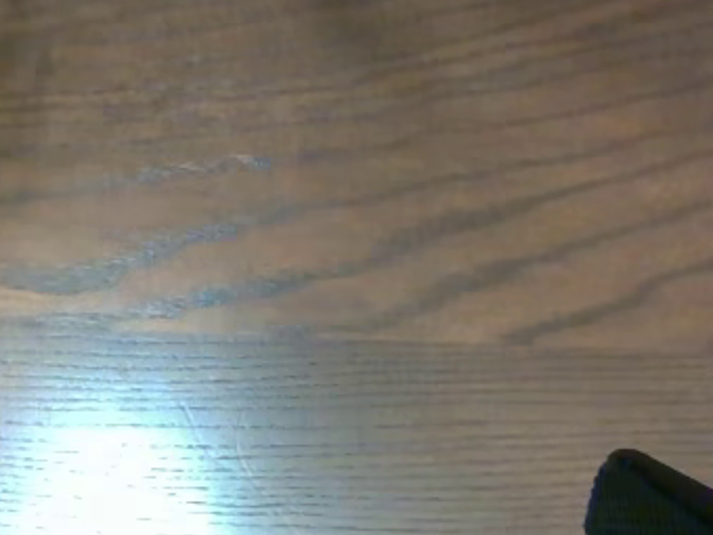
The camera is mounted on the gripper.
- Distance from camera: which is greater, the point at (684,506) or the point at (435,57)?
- The point at (435,57).
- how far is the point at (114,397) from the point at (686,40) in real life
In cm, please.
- 23.6 cm.
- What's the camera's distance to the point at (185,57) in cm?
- 24.3 cm.
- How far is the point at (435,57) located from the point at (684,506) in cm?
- 19.3 cm.
